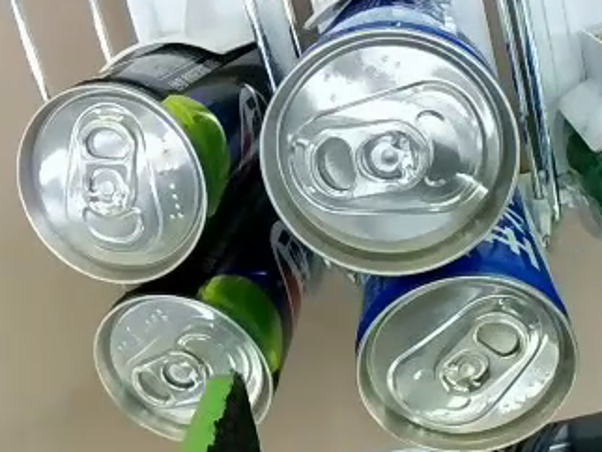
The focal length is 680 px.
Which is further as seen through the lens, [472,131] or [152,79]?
[152,79]

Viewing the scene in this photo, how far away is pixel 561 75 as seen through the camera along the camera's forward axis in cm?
24.2

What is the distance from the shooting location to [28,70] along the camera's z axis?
28.8cm

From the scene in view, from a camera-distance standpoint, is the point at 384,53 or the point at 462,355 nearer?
the point at 384,53

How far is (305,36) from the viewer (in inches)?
10.08

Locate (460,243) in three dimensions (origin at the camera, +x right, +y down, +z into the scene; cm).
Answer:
(3.2, 0.4, 13.6)

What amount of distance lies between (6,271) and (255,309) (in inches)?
8.35

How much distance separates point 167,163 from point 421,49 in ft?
0.219

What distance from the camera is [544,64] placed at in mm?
242

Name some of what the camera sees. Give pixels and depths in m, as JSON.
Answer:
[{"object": "blue can", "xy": [464, 363], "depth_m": 0.148}]

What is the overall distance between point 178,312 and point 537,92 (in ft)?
0.524

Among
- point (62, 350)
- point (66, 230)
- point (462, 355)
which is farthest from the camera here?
point (62, 350)

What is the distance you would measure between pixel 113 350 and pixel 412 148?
0.109 m

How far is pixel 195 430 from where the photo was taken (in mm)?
126

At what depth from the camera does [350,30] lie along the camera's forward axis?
127 millimetres

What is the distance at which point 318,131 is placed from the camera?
5.20 inches

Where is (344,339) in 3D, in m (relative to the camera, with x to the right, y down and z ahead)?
(0.020, 0.054, 0.321)

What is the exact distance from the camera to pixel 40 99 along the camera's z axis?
29.3 cm
